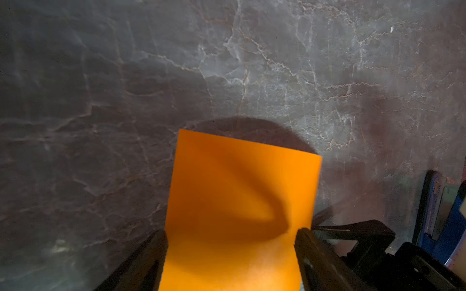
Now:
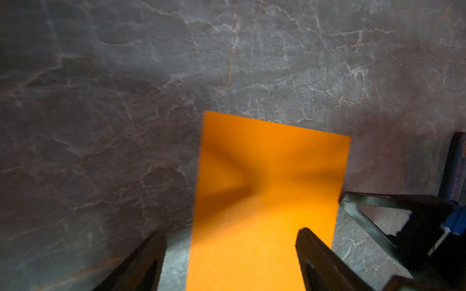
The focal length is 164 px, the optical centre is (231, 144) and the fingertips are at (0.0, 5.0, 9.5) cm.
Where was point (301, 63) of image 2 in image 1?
[299, 111]
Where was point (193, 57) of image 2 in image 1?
[207, 106]
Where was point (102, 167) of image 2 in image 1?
[114, 206]
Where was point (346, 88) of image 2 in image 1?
[336, 132]
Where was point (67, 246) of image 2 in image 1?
[71, 284]
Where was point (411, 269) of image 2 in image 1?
out of view
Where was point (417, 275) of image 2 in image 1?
out of view
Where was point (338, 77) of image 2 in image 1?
[330, 123]
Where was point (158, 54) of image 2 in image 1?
[177, 103]
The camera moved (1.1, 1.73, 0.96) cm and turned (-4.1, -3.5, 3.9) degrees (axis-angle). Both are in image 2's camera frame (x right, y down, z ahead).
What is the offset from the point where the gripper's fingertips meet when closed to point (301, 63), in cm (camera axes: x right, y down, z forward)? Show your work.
Match in image 1: (299, 111)
Lens distortion: small
Without the rotation = (299, 111) rotated by (4.1, 3.5, -3.9) degrees = (310, 92)
Shift in y = 92 − 63 = 29 px
Pixels from centre = 92 − 144 = -52 px
Depth = (focal length × move down − pixels from centre × move ahead) ÷ shift = (164 × 1.73 − (-52) × 0.96) ÷ 29 = (283.72 − (-49.92)) ÷ 29 = 333.64 ÷ 29 = 11.5 cm
Right of the camera ≈ 4.9 cm
Down from the camera ≈ -5.3 cm
Offset = (right, down, depth) − fingertips = (4.9, -5.3, 11.5) − (0.0, 5.0, 9.5) = (4.9, -10.3, 2.0) cm
Between the fingers? no
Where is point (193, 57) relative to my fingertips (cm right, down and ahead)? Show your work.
Match in image 1: (207, 106)
Lens distortion: small
Without the rotation = (207, 106) rotated by (4.1, 3.5, -3.9) degrees = (214, 95)
Shift in y = 95 − 57 = 38 px
Pixels from centre = 95 − 144 = -49 px
Depth = (focal length × move down − pixels from centre × move ahead) ÷ shift = (164 × 1.73 − (-49) × 0.96) ÷ 38 = (283.72 − (-47.04)) ÷ 38 = 330.76 ÷ 38 = 8.7 cm
Right of the camera ≈ -2.0 cm
Down from the camera ≈ -4.3 cm
Offset = (right, down, depth) − fingertips = (-2.0, -4.3, 8.7) − (0.0, 5.0, 9.5) = (-2.0, -9.3, -0.8) cm
Between the fingers? no
